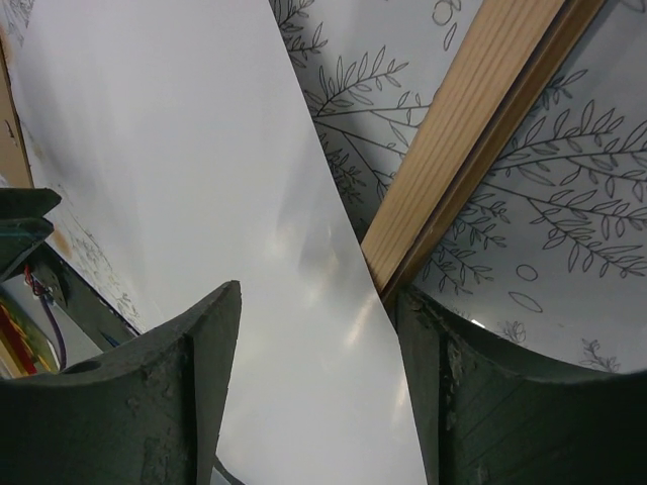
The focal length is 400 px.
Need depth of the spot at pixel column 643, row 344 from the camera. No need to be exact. About 5 inches
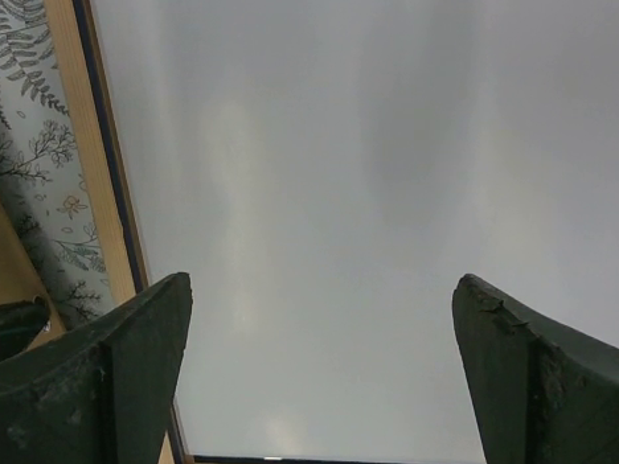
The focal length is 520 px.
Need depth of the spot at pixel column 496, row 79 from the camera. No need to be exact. About 9 inches
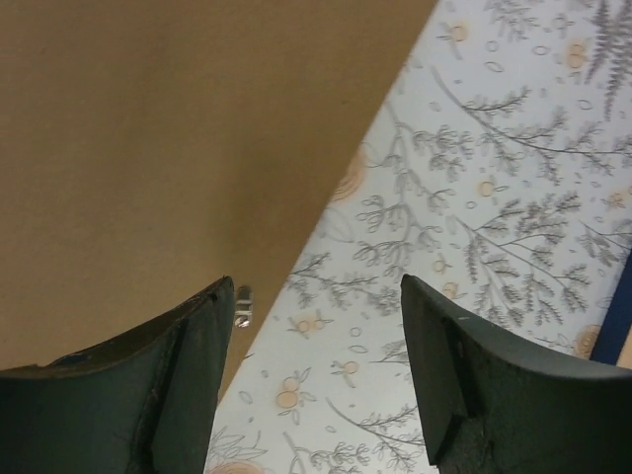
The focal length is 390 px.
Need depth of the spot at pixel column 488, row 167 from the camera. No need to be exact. About 9 inches
